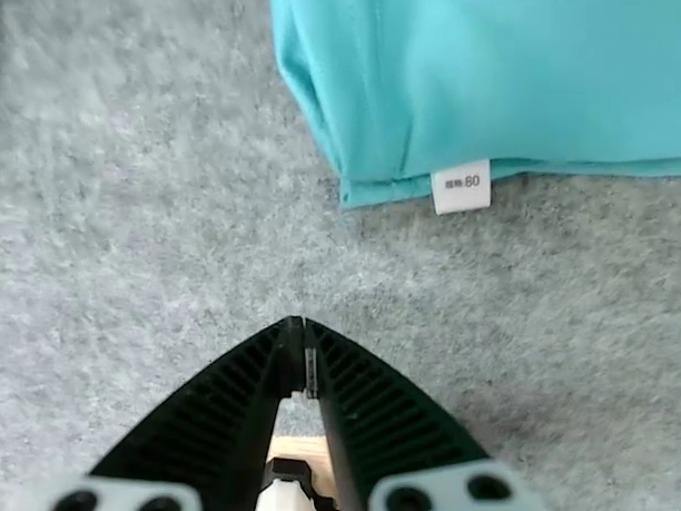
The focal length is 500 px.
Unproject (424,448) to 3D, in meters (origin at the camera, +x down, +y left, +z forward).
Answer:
(0.032, -0.014, 0.086)

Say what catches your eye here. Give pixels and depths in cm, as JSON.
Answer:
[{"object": "white label", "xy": [462, 185], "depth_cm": 14.0}]

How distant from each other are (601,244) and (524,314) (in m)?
0.03

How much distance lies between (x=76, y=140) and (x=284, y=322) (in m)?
0.07

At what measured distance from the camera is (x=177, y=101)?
0.422ft

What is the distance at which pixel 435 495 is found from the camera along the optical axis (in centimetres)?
7.3

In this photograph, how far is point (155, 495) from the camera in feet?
0.23

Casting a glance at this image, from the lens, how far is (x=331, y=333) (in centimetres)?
12.5

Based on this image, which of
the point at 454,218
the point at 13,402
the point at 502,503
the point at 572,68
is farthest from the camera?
the point at 13,402

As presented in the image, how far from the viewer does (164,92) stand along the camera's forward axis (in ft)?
0.42

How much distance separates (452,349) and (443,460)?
0.10m

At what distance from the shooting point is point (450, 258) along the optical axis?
159 millimetres

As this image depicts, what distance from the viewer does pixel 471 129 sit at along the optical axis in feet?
0.40

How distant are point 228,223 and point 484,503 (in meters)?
0.10

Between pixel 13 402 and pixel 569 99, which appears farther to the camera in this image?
pixel 13 402

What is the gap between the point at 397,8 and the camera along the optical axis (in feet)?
0.35

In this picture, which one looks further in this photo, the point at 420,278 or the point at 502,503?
the point at 420,278

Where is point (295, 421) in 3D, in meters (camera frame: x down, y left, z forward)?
(0.063, 0.017, 0.192)
